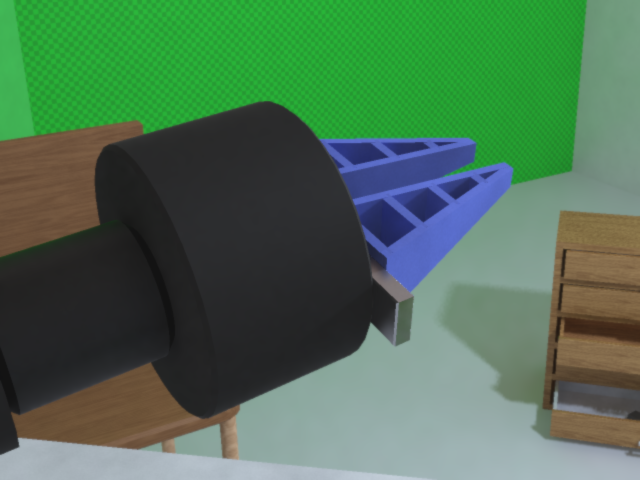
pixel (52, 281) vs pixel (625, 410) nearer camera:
pixel (52, 281)
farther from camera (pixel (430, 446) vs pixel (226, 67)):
pixel (226, 67)
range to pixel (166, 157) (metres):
0.23
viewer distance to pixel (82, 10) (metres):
2.69
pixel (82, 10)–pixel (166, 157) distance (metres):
2.65
